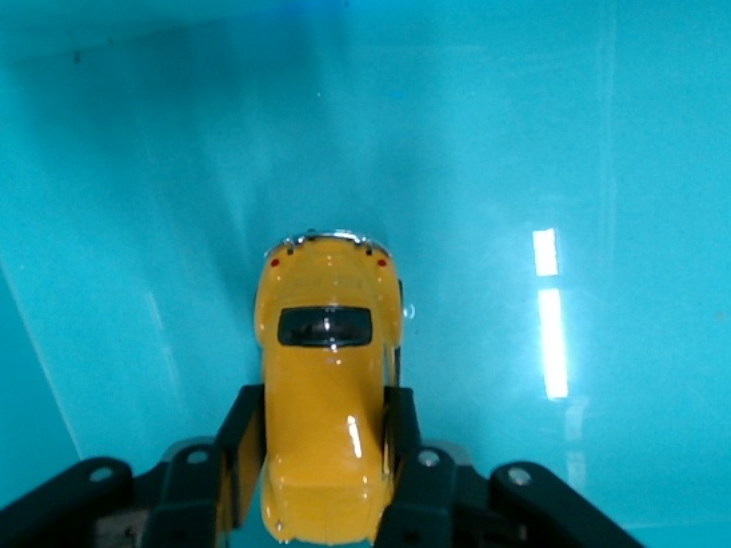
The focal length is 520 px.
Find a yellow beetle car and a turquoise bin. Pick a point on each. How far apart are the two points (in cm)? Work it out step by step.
Yellow beetle car: at (328, 294), depth ≈ 14.5 cm
Turquoise bin: at (530, 98), depth ≈ 16.4 cm
Gap in the image plane ≈ 8.7 cm
Depth gap = 16.4 − 14.5 = 1.9 cm
Straight-line distance = √(gap in the image plane² + depth gap²) = √(8.7² + 1.9²) = 8.9 cm
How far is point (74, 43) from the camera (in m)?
0.17
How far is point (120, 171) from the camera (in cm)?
18.1
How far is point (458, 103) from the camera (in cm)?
16.6
